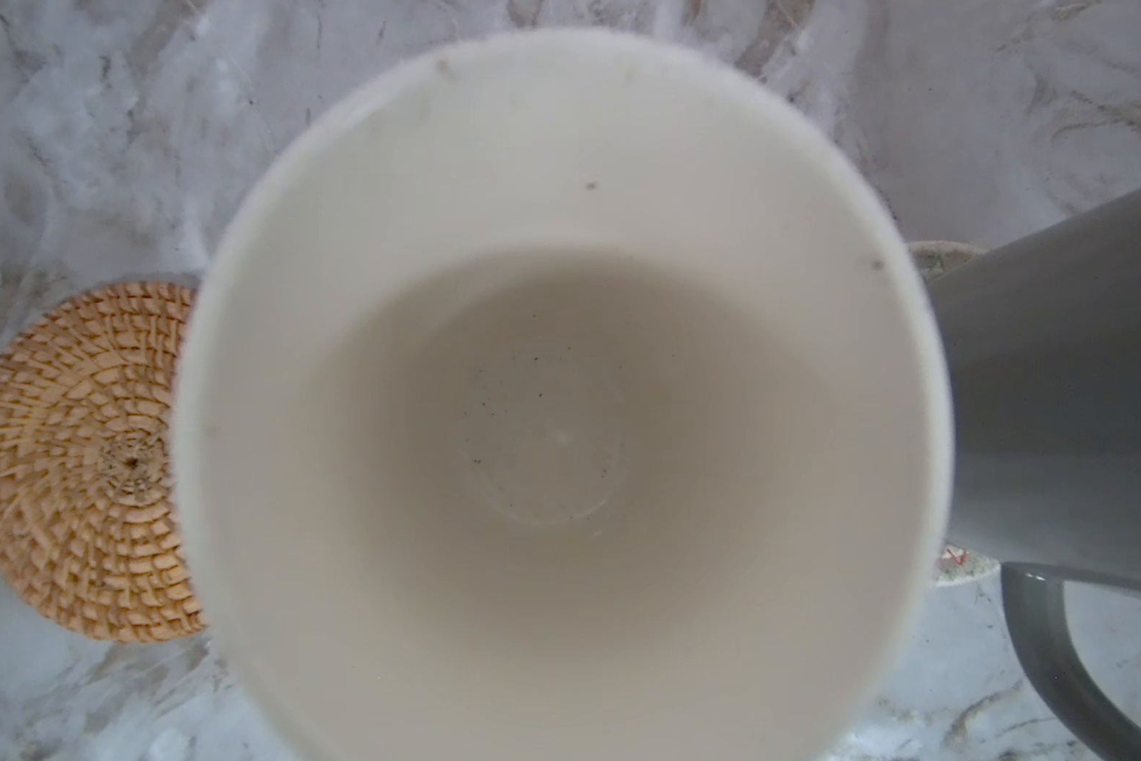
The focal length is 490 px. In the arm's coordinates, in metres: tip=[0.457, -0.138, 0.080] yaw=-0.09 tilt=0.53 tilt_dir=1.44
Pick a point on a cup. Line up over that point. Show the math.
Cup: pixel (563, 444)
Spot straight below the gripper: (536, 599)
Error right in the picture ≈ 0.008 m
Error up in the picture ≈ 0.048 m
Picture right, in the arm's axes = (cos(yaw), sin(yaw)) = (cos(-0.09), sin(-0.09)) = (0.996, -0.090)
Picture up, in the arm's axes = (-sin(yaw), cos(yaw)) = (0.090, 0.996)
Move = error right × picture right + error up × picture up = 0.008 × (0.996, -0.090) + 0.048 × (0.090, 0.996) = (0.012, 0.047) m
Target = tip + move = (0.457, -0.138) + (0.012, 0.047) = (0.469, -0.091) m
Length of the move = √(0.012² + 0.047²) = 0.049 m
Lined up to begin with (within 0.02 m)? 0.049 ≥ 0.02, so no
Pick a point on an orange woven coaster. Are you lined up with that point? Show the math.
Orange woven coaster: pixel (62, 454)
Spot straight below the gripper: (536, 599)
Error right in the picture ≈ -0.151 m
Error up in the picture ≈ 0.047 m
Picture right, in the arm's axes = (cos(yaw), sin(yaw)) = (cos(-0.09), sin(-0.09)) = (0.996, -0.090)
Picture up, in the arm's axes = (-sin(yaw), cos(yaw)) = (0.090, 0.996)
Move = error right × picture right + error up × picture up = -0.151 × (0.996, -0.090) + 0.047 × (0.090, 0.996) = (-0.146, 0.060) m
Target = tip + move = (0.457, -0.138) + (-0.146, 0.060) = (0.311, -0.078) m
Length of the move = √((-0.146)² + 0.060²) = 0.158 m
Lined up (within 0.02 m)? 0.158 ≥ 0.02, so no
